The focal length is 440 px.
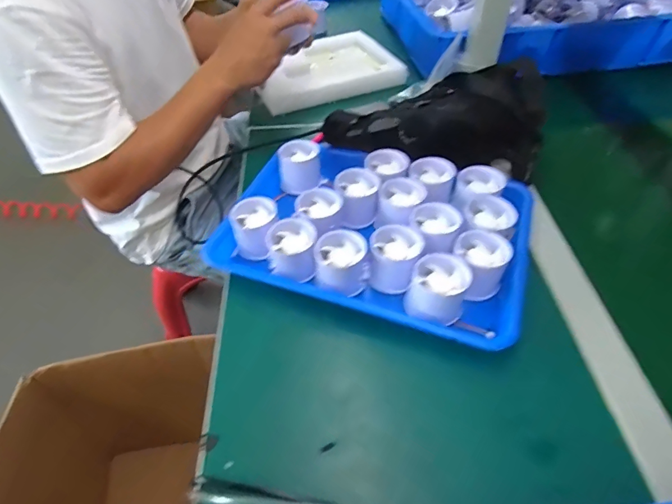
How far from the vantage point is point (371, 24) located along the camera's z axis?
1112 millimetres

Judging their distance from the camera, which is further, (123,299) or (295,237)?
(123,299)

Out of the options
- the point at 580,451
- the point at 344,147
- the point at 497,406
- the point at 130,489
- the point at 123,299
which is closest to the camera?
the point at 580,451

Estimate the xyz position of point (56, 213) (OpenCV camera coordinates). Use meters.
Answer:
(-1.122, -0.156, 1.668)

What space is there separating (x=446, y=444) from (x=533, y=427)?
0.241 feet

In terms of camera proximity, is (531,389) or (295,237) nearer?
(531,389)

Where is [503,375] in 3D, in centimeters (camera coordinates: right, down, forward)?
(15.1, 11.2, 41.1)

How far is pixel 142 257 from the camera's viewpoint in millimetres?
813

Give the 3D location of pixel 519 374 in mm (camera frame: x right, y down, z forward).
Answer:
(162, 109, 405)

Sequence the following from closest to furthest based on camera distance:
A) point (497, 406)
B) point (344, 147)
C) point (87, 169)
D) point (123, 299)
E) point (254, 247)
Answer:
point (497, 406) < point (254, 247) < point (87, 169) < point (344, 147) < point (123, 299)

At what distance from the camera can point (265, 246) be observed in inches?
18.50

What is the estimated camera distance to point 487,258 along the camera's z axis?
18.23 inches

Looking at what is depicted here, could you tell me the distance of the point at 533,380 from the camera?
1.298 ft

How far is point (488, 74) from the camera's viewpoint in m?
0.65

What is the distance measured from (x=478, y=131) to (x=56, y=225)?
5.564 feet

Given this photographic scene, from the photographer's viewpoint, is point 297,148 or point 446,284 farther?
point 297,148

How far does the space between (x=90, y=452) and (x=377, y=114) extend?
0.98 metres

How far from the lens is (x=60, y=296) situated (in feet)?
5.83

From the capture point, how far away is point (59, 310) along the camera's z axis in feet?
5.91

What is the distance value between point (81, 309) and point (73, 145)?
159.0cm

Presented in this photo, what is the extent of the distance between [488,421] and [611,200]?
107.0 centimetres

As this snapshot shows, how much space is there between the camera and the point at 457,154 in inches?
24.45

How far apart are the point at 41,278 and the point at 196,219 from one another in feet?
4.56
